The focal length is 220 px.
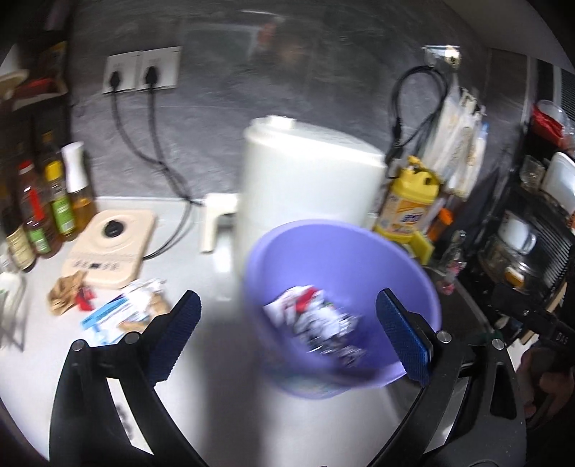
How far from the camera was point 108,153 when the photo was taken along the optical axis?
14.01 inches

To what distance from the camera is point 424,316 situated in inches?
6.99

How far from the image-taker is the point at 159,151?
1.287 feet

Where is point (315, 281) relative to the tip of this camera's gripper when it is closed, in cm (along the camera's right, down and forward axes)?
(4.1, 3.7, 17.0)

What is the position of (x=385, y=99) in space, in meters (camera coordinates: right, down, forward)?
(0.231, -0.305, 0.411)

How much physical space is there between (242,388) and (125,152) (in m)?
0.499

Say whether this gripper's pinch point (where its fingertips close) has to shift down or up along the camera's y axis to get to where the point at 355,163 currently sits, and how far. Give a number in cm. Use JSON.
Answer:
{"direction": "up", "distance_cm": 11.5}

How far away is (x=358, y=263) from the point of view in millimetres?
281

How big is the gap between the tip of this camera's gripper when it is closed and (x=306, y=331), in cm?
14.6

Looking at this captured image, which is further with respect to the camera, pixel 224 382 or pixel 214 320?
pixel 214 320

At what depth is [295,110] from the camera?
1.329ft

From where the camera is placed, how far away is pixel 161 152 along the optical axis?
39.5 cm

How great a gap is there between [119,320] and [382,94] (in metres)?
0.658

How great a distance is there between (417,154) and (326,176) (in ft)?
1.340

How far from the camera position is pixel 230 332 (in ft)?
0.957

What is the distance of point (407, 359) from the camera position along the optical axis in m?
0.067

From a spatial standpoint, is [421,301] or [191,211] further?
[191,211]

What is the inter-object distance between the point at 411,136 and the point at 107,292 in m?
0.716

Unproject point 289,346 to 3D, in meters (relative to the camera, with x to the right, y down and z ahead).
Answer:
(0.002, 0.075, 0.130)

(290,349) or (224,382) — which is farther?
(224,382)

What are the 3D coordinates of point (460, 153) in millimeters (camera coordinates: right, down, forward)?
(459, -202, 421)

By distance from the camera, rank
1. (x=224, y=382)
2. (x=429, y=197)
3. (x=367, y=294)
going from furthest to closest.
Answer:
(x=429, y=197)
(x=367, y=294)
(x=224, y=382)

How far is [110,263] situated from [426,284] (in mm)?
472

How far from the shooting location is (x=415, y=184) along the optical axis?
1.574 ft

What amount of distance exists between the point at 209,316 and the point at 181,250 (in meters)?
0.164

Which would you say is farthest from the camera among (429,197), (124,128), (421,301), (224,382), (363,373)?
(429,197)

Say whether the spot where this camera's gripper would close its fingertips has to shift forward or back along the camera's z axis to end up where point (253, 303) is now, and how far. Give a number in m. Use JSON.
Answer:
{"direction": "forward", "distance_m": 0.024}
